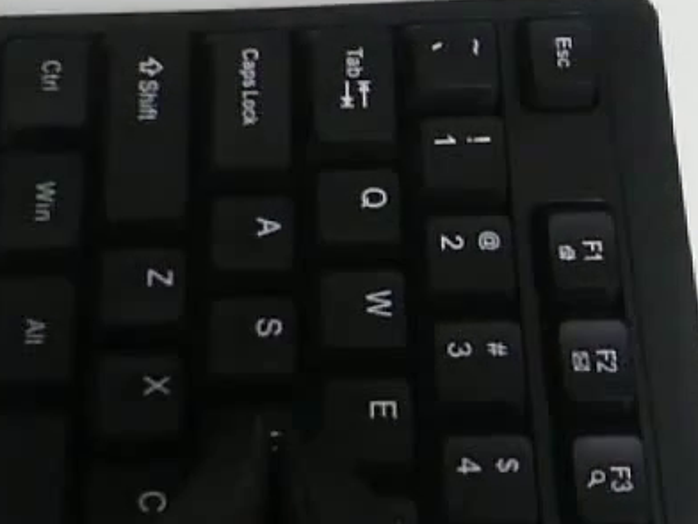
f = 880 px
Estimate the distance from the camera to the point at x=148, y=220.
=> Maybe 0.154 meters.
distance camera the point at x=289, y=362
=> It's roughly 0.147 meters from the lens.
What's the range from the camera to the point at x=72, y=173?
=> That's 0.156 meters.
